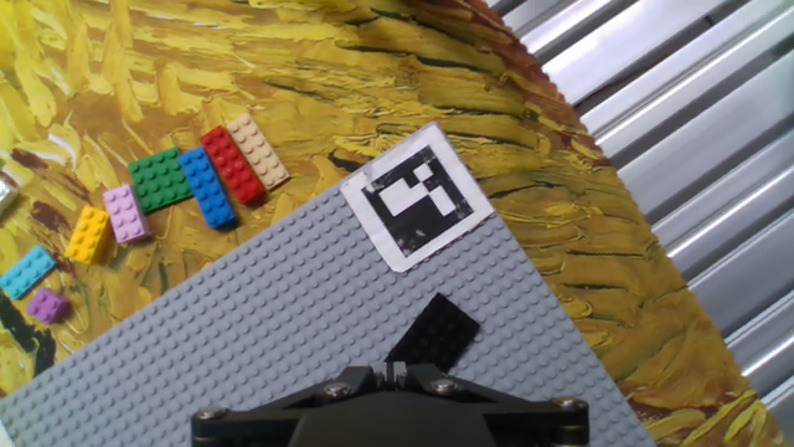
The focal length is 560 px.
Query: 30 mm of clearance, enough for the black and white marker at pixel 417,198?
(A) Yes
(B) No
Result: B
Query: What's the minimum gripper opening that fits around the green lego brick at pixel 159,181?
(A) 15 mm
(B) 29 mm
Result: B
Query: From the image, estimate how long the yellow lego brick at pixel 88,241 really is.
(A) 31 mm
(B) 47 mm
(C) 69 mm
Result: A
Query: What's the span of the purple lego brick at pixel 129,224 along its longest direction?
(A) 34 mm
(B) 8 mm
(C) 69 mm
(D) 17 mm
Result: A
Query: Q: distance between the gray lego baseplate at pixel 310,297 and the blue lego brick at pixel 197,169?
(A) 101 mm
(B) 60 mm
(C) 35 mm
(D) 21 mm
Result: A
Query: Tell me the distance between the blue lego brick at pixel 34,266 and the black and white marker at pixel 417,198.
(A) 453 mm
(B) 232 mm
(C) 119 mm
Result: B
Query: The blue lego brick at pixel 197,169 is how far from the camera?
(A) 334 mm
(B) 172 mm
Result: A
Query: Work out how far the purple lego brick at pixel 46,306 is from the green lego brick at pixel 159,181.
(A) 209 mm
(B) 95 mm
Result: B
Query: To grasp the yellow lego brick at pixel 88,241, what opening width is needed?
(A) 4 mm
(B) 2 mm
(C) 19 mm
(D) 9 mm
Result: C
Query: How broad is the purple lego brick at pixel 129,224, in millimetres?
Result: 18 mm
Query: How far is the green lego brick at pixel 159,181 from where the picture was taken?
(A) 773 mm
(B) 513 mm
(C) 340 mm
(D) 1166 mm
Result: C
